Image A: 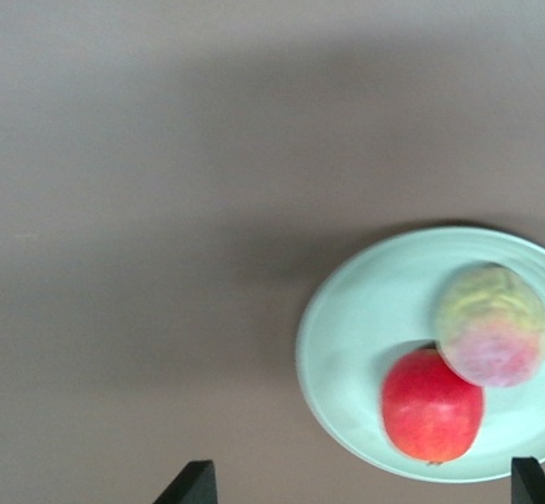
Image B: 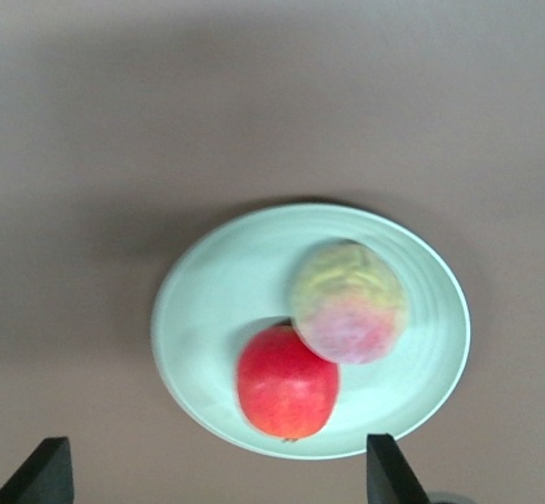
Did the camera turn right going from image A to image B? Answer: Yes.
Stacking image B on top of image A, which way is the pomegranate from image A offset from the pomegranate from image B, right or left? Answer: Right.
